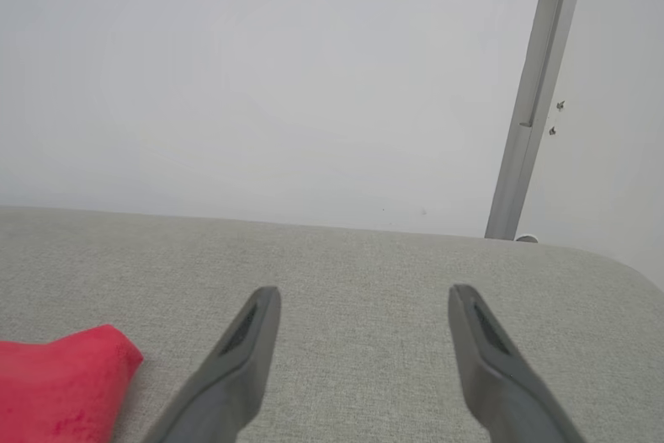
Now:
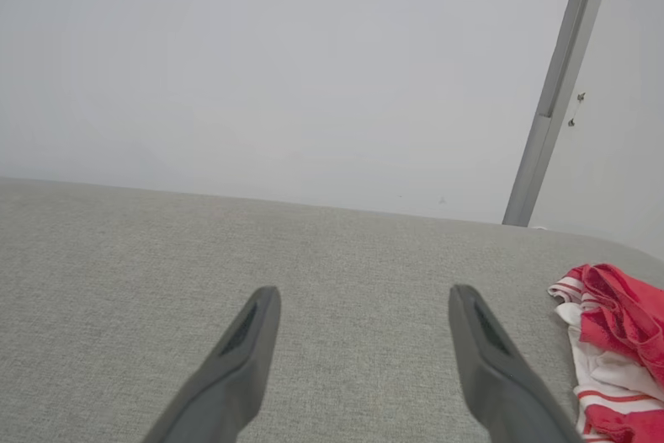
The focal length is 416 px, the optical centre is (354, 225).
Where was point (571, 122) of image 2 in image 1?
[551, 130]
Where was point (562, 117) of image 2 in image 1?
[543, 126]
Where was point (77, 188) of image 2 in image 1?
[66, 216]
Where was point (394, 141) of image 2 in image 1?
[373, 156]
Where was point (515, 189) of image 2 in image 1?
[498, 197]
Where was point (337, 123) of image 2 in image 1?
[317, 140]
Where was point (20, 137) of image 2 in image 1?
[23, 164]
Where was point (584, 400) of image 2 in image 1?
hidden
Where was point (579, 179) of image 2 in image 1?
[565, 185]
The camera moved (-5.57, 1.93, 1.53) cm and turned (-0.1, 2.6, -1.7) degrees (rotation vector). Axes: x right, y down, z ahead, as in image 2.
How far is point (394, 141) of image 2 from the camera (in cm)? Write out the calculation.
Match in image 1: (373, 156)
Lens distortion: small
With the camera's turn undone = (373, 156) rotated by (0.1, -2.6, 1.7) degrees = (356, 156)
Shift in x = 356 - 394 = -38 px
Pixels from centre = 356 - 354 = 2 px
Depth = (focal length * move right - pixels from centre * move ahead) / shift = (416 * (-5.57) - 2 * 1.53) / (-38) = (-2317.12 - 3.06) / (-38) = -2320.18 / (-38) = 61.1 cm
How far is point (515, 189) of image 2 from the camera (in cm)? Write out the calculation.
Match in image 1: (498, 197)
Lens distortion: small
With the camera's turn undone = (498, 197) rotated by (0.1, -2.6, 1.7) degrees = (478, 201)
Shift in x = 478 - 515 = -37 px
Pixels from centre = 478 - 354 = 124 px
Depth = (focal length * move right - pixels from centre * move ahead) / shift = (416 * (-5.57) - 124 * 1.53) / (-37) = (-2317.12 - 189.72) / (-37) = -2506.84 / (-37) = 67.8 cm
